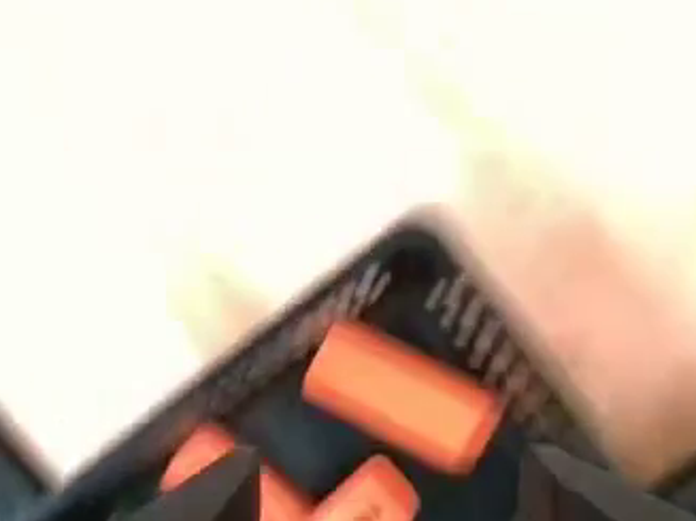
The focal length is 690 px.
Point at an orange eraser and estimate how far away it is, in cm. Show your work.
Location: (375, 383)
Endpoints: (317, 352), (487, 440)
Span in pixels = √((487 - 317)² + (440 - 352)²) = 191 px
Physical span ≈ 5.2 cm
Distance = focal length · physical span / span in pixels = 690 · 5.2 / 191 = 18.8 cm
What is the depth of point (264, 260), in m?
0.22
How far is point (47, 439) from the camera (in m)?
0.24
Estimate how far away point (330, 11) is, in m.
0.20
